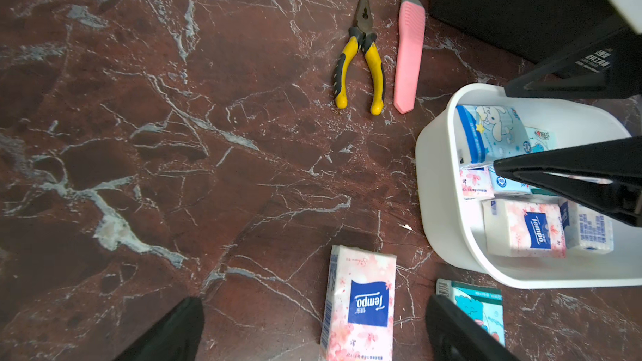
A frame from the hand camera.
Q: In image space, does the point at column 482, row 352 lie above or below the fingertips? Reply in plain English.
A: In the picture, the point at column 482, row 352 is below the fingertips.
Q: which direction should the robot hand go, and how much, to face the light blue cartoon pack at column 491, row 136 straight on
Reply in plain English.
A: Slide 6.3 inches to the right and 0.7 inches up.
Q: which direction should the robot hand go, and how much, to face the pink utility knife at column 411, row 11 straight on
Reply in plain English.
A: Slide 4.8 inches to the right and 4.8 inches up.
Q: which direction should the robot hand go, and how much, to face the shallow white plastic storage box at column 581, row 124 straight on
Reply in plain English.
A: Slide 11.6 inches to the right and 0.5 inches up.
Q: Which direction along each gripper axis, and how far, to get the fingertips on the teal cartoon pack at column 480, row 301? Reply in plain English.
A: The hand-frame displacement from the fingertips to the teal cartoon pack at column 480, row 301 is 5.7 inches to the right, 3.9 inches down and 2.9 inches forward.
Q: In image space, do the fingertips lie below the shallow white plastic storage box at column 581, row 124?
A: Yes.
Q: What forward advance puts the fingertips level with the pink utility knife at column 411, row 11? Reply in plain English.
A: Close to 11.2 inches.
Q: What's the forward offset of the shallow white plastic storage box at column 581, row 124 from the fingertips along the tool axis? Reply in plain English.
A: The shallow white plastic storage box at column 581, row 124 is 7.6 inches ahead.
